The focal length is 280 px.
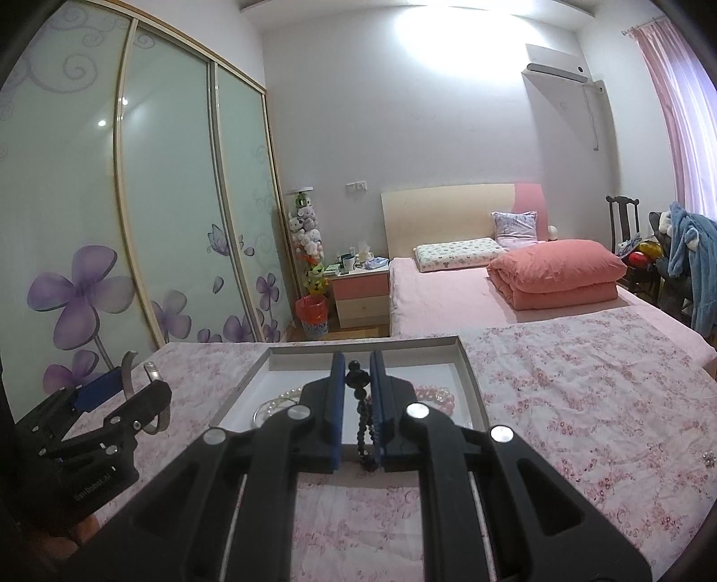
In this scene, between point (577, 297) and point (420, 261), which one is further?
point (420, 261)

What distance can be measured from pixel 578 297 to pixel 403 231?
150.1 centimetres

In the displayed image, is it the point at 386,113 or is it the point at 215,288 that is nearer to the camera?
the point at 215,288

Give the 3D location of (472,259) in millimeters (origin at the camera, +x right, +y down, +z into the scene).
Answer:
(803, -226, 1804)

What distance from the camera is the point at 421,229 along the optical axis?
2.217 metres

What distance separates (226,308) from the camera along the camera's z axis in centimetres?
150.8

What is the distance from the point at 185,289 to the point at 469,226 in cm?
210.9

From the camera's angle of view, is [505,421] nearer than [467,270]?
Yes

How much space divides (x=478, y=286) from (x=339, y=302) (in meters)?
1.121

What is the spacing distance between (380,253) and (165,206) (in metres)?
1.759

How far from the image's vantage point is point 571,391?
268 millimetres

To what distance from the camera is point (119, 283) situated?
737 mm

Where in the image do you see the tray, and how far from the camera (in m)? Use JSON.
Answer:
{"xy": [463, 364], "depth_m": 0.372}

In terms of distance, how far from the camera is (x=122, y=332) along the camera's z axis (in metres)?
0.727

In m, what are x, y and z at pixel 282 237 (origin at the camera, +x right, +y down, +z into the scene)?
(-0.666, -0.481, 2.354)

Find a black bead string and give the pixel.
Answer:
(359, 381)

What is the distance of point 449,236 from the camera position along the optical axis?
86.28 inches

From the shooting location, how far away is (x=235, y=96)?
1539 mm

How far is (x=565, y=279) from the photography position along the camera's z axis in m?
1.000
